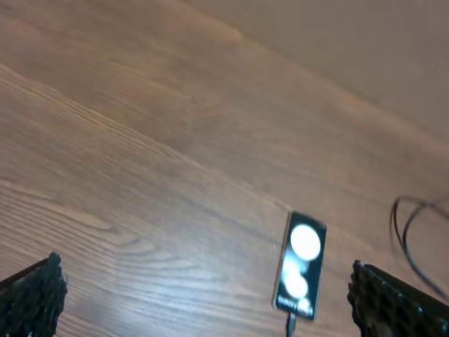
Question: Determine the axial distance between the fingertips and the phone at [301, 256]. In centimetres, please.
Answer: 31.4 centimetres

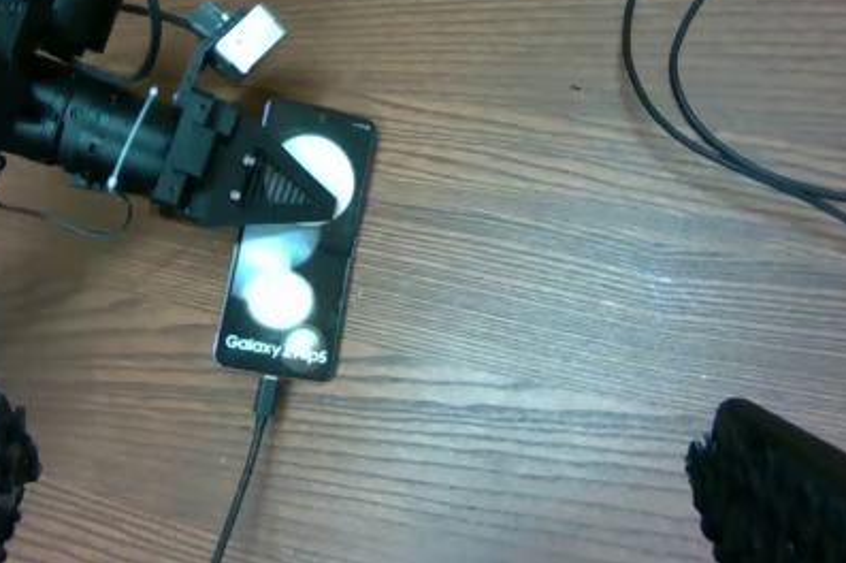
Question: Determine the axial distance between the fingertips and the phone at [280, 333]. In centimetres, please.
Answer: 26.4 centimetres

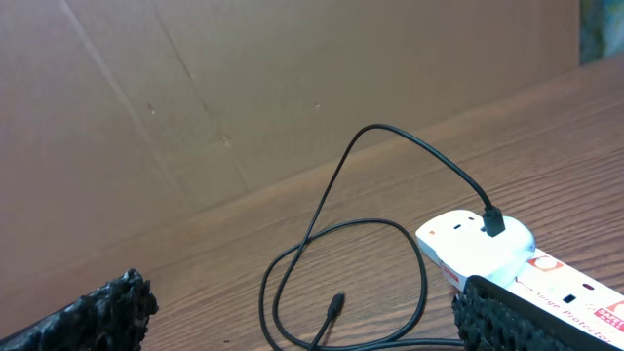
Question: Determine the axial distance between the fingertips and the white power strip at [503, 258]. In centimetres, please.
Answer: 11.4 centimetres

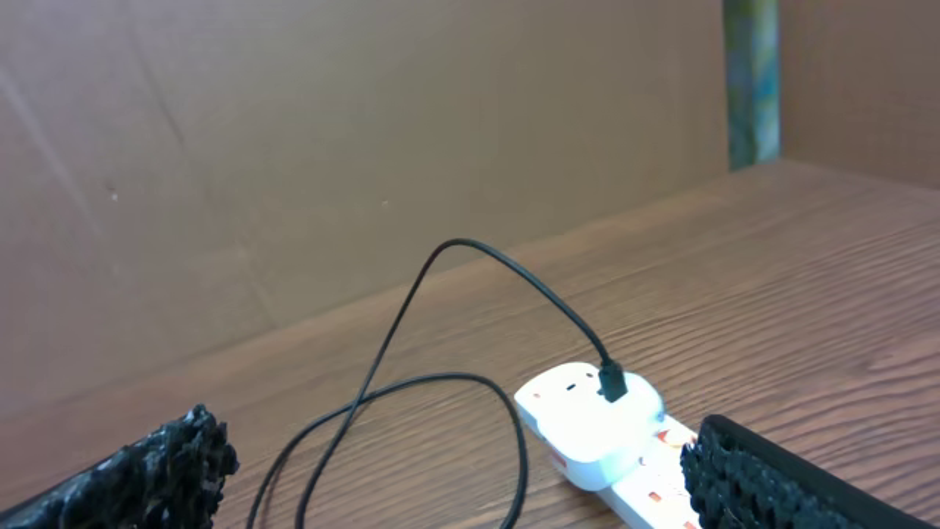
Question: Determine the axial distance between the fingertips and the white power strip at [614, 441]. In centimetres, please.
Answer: 11.9 centimetres

